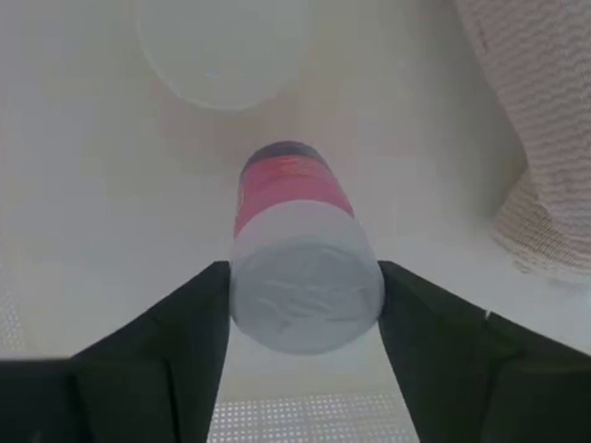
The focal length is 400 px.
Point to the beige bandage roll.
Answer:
(566, 147)

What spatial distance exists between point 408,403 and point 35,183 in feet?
0.576

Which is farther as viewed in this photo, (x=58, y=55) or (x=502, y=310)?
(x=502, y=310)

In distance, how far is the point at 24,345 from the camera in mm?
194

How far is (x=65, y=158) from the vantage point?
0.168 meters

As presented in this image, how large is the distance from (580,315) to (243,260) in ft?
0.762

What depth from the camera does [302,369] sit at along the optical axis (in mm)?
215

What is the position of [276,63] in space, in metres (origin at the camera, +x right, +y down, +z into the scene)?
(-0.008, -0.067, 0.167)

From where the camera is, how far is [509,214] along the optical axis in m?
0.200

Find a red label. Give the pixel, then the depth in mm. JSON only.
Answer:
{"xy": [292, 182], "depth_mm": 120}

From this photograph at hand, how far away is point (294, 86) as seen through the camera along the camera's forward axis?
0.172 m

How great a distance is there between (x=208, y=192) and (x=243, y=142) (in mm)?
29

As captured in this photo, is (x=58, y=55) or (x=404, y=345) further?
(x=58, y=55)

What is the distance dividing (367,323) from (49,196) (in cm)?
15.6

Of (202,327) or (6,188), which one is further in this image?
(6,188)

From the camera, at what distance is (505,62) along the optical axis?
0.159 m

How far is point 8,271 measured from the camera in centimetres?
18.2

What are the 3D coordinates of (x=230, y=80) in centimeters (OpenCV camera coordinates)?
(-2.8, -6.0, 16.5)

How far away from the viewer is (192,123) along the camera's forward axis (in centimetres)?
17.1
